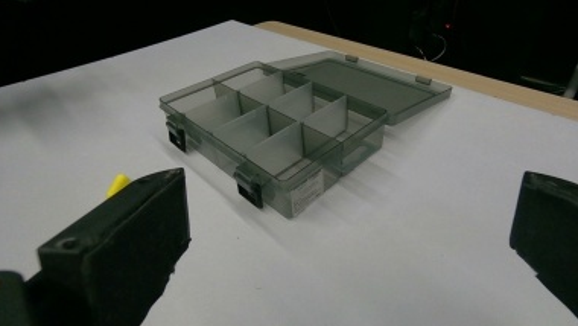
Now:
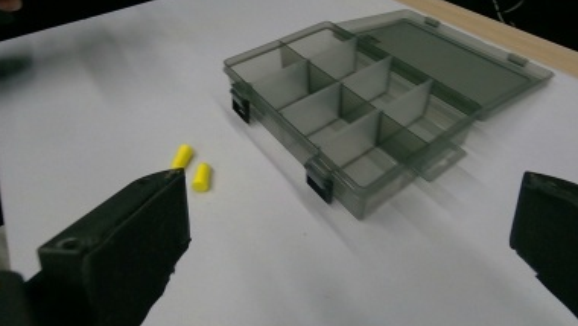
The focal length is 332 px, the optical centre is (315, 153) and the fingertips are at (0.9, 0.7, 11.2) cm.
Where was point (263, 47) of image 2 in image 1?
[198, 85]
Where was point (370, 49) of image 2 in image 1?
[295, 80]
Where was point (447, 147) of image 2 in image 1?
[360, 145]
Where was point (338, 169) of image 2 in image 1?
[261, 170]
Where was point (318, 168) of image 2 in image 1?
[245, 175]
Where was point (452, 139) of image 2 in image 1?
[364, 139]
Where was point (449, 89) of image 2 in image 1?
[361, 101]
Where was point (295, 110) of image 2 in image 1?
[225, 130]
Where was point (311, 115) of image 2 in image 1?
[241, 135]
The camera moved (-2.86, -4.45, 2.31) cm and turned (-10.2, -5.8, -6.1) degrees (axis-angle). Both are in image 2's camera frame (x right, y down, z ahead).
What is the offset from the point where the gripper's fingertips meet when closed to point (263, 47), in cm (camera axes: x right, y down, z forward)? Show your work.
Same point in image 1: (198, 85)
Lens distortion: small
With the camera's turn undone = (198, 85) rotated by (10.2, 5.8, 6.1) degrees = (240, 13)
Disparity in y = 13 - 47 = -34 px
Pixels from centre = 13 - 153 = -140 px
Depth = (focal length × move down - pixels from centre × move ahead) / disparity = (332 × (-4.45) - (-140) × 2.31) / (-34) = (-1477.4 - (-323.4)) / (-34) = -1154 / (-34) = 33.9 cm
Right of the camera = (x - centre x) × depth / focal length = (263 - 315) × 33.9 / 332 = -5.3 cm
Down from the camera = (y - centre y) × depth / focal length = (47 - 153) × 33.9 / 332 = -10.8 cm
From the fingertips = (right, down, depth) - fingertips = (-5.3, -10.8, 33.9) - (0.9, 0.7, 11.2) = (-6.2, -11.5, 22.7) cm
If I closed now, would that point be between the fingertips? no
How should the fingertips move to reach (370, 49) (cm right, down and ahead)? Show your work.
Same point in image 1: (295, 80)
Lens distortion: small
With the camera's turn undone = (295, 80) rotated by (10.2, 5.8, 6.1) degrees = (340, 15)
Disparity in y = 15 - 49 = -34 px
Pixels from centre = 15 - 153 = -138 px
Depth = (focal length × move down - pixels from centre × move ahead) / disparity = (332 × (-4.45) - (-138) × 2.31) / (-34) = (-1477.4 - (-318.78)) / (-34) = -1158.62 / (-34) = 34.1 cm
Right of the camera = (x - centre x) × depth / focal length = (370 - 315) × 34.1 / 332 = 5.6 cm
Down from the camera = (y - centre y) × depth / focal length = (49 - 153) × 34.1 / 332 = -10.7 cm
From the fingertips = (right, down, depth) - fingertips = (5.6, -10.7, 34.1) - (0.9, 0.7, 11.2) = (4.7, -11.4, 22.9) cm
If I closed now, would that point be between the fingertips? no
